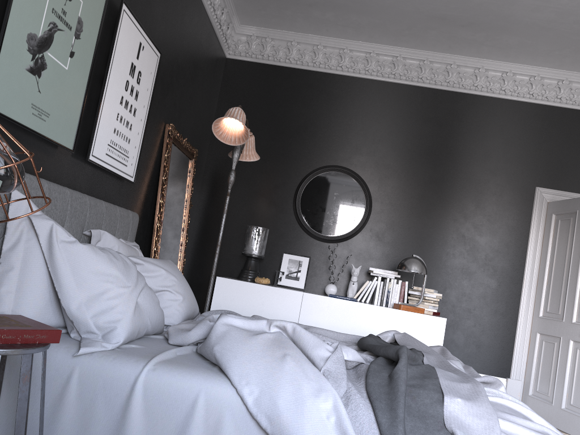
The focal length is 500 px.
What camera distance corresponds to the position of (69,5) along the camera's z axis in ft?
8.79

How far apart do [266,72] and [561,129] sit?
355 cm

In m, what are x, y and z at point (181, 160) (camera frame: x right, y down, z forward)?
(-1.08, -0.67, 5.02)

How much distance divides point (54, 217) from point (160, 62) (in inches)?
79.3

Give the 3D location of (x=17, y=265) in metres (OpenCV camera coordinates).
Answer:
(-1.20, 0.17, 2.21)

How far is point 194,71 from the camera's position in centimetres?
508

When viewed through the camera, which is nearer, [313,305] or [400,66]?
[313,305]

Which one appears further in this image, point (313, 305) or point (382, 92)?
point (382, 92)

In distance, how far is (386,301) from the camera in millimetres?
5423

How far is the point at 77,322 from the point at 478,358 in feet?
15.5

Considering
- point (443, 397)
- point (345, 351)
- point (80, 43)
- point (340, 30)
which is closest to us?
point (443, 397)

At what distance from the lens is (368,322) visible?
16.8 feet

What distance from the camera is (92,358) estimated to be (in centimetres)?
207

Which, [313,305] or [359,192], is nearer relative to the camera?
[313,305]

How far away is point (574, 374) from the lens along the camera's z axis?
16.2 ft

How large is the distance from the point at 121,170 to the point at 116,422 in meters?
2.11

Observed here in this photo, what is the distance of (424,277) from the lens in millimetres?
5300

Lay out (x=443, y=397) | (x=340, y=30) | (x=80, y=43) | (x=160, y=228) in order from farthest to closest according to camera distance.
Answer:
1. (x=340, y=30)
2. (x=160, y=228)
3. (x=80, y=43)
4. (x=443, y=397)

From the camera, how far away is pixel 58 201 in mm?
2683

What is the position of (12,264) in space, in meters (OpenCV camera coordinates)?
(-1.22, 0.16, 2.20)

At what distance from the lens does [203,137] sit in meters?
5.82

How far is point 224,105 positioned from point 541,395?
191 inches

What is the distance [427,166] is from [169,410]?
466 centimetres
